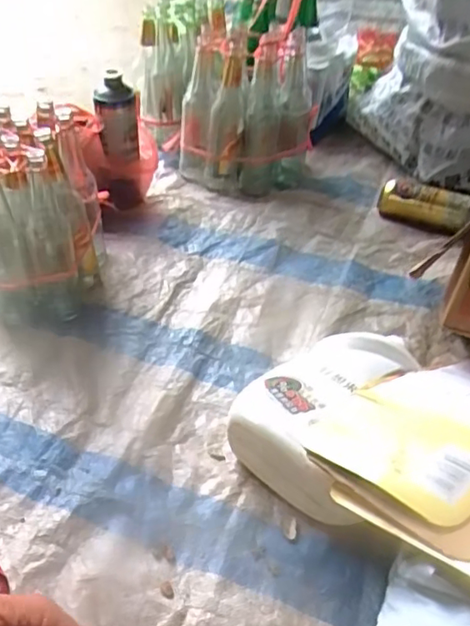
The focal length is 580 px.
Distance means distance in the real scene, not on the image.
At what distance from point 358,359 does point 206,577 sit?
0.344m

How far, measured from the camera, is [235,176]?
1.299 meters

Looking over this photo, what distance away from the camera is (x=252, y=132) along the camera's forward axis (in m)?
1.254

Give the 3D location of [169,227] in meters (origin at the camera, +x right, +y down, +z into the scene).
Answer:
(-0.133, -0.154, 1.161)

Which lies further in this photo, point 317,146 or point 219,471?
point 317,146

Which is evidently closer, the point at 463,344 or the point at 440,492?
the point at 440,492

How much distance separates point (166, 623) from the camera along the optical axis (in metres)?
0.564

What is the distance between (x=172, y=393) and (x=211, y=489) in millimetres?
173

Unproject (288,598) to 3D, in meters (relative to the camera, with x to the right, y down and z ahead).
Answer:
(0.060, 0.319, 0.605)

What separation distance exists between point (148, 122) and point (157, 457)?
3.023 ft

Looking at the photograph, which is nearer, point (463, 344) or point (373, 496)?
point (373, 496)

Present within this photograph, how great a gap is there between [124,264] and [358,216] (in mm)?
489

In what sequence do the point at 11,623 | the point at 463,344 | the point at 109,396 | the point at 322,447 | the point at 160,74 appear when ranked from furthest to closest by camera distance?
the point at 160,74
the point at 463,344
the point at 109,396
the point at 322,447
the point at 11,623

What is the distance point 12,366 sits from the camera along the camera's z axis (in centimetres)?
84.5

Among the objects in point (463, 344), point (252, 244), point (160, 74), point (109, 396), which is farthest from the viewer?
point (160, 74)

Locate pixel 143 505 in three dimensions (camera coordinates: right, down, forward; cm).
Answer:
(-11.5, 24.2, 68.2)

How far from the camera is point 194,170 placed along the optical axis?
1314mm

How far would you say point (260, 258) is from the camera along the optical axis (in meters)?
1.113

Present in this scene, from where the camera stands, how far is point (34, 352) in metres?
0.877

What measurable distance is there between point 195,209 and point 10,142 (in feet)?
1.408

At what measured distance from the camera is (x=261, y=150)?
1287mm

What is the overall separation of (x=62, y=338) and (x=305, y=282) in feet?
1.432

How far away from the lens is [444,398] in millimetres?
651
